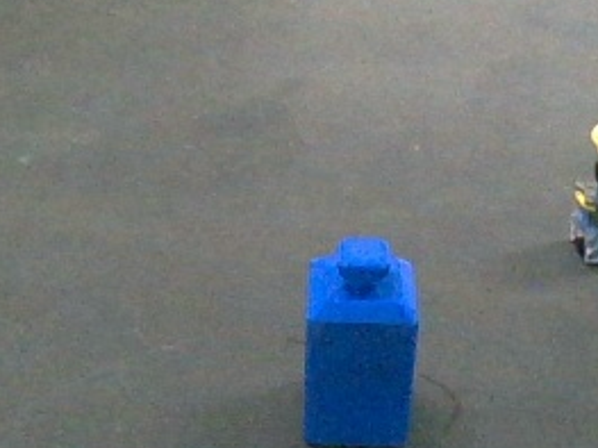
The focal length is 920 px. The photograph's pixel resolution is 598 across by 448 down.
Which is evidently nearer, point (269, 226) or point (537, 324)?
point (537, 324)

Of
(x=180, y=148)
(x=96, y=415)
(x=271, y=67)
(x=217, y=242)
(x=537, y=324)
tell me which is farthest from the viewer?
(x=271, y=67)

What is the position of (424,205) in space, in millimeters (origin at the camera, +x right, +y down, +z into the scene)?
(81, -11, 602)

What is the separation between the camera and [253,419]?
42.5cm

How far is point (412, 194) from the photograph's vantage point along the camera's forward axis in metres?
0.616

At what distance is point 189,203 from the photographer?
60.6cm

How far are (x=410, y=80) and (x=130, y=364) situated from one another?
43.4 cm

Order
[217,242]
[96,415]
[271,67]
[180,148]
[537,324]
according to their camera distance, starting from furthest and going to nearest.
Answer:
[271,67], [180,148], [217,242], [537,324], [96,415]

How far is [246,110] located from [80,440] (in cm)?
38.3

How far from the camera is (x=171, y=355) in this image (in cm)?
46.4

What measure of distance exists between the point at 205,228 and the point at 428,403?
202mm

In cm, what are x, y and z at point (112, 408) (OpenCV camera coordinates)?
(-8.8, 8.7, 43.1)

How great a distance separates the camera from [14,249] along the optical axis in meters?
0.554

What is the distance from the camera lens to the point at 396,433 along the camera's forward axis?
40.4 cm

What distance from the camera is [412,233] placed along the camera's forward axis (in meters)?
0.571

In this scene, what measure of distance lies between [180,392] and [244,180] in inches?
8.77

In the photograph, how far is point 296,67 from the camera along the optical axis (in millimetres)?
826

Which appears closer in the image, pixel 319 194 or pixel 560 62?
pixel 319 194

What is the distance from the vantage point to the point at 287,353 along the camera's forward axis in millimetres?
466

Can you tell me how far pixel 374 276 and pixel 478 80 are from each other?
1.550ft

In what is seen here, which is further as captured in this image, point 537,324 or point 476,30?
point 476,30

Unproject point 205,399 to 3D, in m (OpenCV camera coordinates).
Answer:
(-0.045, 0.084, 0.436)

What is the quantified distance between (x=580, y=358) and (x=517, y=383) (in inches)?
1.60
